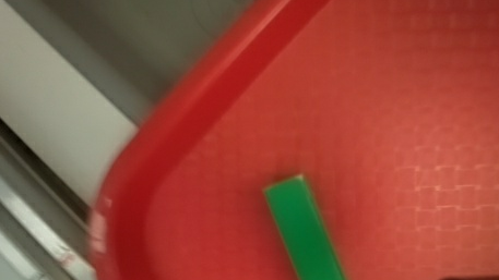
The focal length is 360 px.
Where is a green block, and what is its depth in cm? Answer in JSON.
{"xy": [289, 196], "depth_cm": 13.7}
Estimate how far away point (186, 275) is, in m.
0.16
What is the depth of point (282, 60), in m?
0.16
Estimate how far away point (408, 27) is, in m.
0.15
